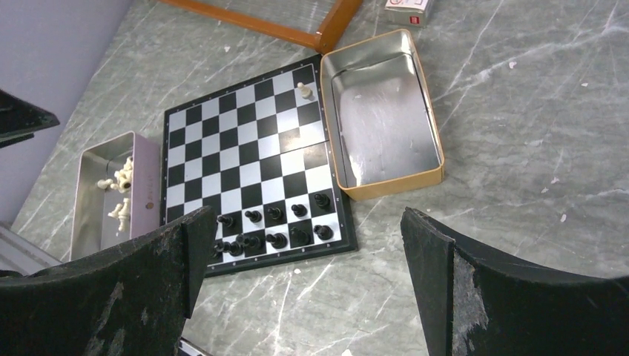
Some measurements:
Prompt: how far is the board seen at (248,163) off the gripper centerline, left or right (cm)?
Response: Left: 9.5 cm.

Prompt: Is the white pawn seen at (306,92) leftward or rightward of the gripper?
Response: Left.

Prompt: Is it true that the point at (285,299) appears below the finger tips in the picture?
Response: Yes.

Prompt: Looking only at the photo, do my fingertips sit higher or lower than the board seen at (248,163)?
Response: Lower.

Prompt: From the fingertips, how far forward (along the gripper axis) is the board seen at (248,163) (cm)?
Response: 21.9 cm.

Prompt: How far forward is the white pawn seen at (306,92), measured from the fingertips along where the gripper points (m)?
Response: 0.295 m.

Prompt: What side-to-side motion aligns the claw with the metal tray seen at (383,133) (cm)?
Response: Right: 8.4 cm.

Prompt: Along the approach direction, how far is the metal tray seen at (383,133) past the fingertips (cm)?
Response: 22.4 cm.

